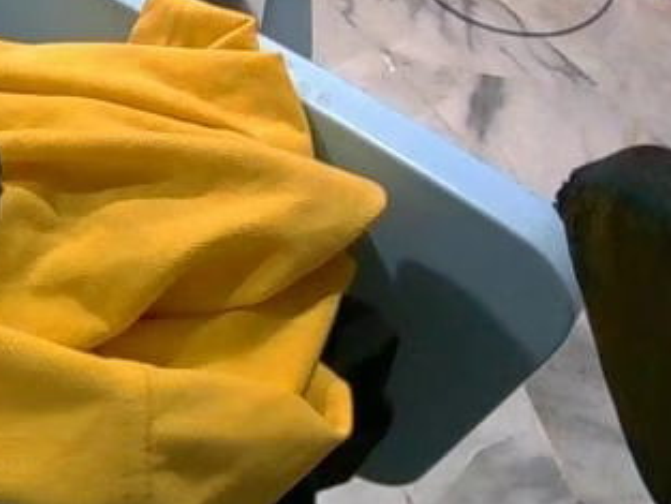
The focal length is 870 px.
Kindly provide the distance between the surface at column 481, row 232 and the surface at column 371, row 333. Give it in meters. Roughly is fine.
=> approx 0.07 meters
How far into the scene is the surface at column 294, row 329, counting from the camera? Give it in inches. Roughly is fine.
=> The surface at column 294, row 329 sits about 11 inches away.
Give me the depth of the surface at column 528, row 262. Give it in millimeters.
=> Roughly 343 millimeters from the viewpoint.
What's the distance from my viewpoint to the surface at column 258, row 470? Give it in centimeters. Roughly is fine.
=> Somewhere near 25 centimeters.
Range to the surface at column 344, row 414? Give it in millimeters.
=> I'd say 270 millimeters.
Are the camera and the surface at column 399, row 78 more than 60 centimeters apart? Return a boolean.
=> True
